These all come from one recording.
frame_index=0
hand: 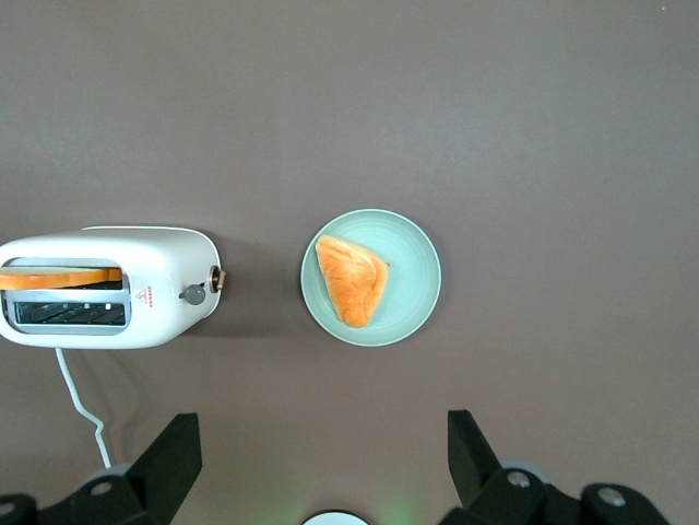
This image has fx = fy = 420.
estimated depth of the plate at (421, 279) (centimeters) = 60.8
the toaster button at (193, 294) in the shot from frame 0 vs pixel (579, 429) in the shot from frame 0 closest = toaster button at (193, 294) in the shot from frame 0
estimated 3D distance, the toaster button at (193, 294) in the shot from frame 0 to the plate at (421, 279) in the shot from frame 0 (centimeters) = 30.7
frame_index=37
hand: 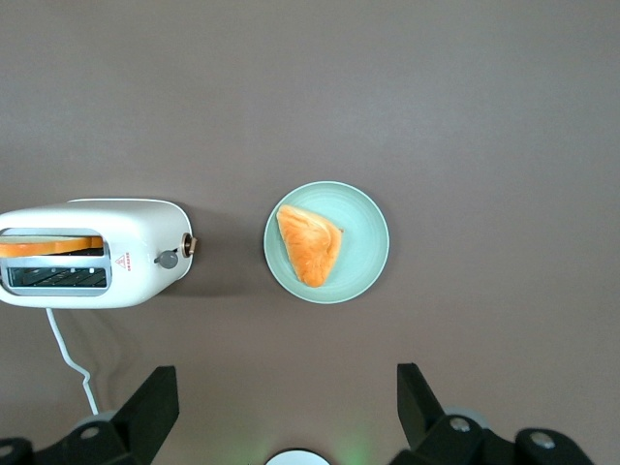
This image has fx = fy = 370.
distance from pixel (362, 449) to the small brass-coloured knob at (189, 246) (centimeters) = 47.8
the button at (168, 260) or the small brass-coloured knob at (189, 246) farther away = small brass-coloured knob
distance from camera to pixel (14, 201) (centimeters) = 62.0
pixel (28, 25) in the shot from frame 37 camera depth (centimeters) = 57.5
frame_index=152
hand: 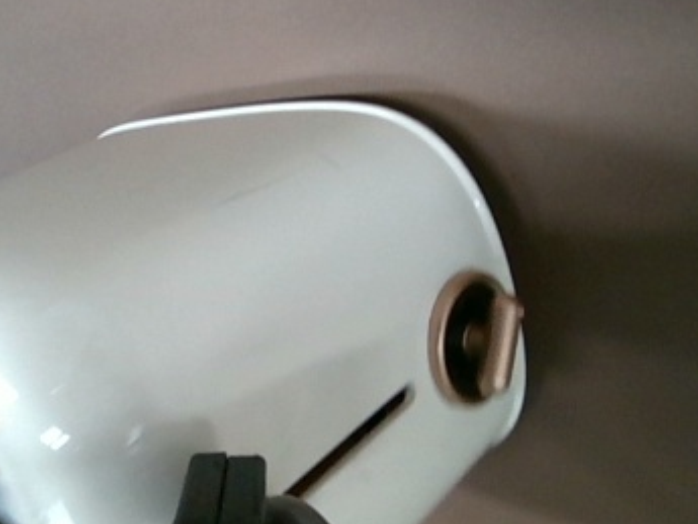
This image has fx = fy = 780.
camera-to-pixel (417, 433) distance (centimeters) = 22.5
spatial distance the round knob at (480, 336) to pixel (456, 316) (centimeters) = 1.2
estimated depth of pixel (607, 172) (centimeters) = 22.9
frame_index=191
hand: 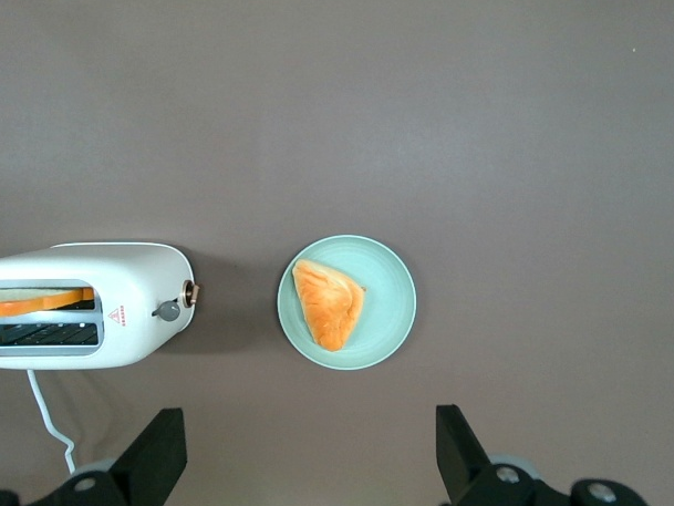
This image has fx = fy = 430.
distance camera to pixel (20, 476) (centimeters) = 67.4
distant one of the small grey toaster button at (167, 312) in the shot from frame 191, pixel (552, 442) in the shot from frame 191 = pixel (552, 442) in the shot from frame 191
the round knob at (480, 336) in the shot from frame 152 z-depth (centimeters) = 23.6
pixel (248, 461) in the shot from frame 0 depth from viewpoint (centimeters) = 66.9
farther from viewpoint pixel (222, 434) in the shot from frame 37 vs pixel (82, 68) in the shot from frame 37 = pixel (222, 434) in the shot from frame 37
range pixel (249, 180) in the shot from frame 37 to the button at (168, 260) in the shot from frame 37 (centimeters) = 18.8
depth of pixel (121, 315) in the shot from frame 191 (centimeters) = 47.5
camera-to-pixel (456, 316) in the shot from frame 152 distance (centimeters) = 22.9
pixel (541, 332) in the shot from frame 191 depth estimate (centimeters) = 63.2
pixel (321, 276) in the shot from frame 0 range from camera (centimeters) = 61.1
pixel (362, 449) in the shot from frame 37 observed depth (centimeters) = 67.4
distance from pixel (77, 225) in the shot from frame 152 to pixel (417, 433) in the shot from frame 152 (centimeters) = 11.2
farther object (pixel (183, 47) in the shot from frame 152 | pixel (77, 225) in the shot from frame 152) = pixel (183, 47) in the shot from frame 152
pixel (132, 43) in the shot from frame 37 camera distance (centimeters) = 57.4
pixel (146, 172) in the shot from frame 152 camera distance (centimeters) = 24.6
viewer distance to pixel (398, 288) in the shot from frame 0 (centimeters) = 61.4
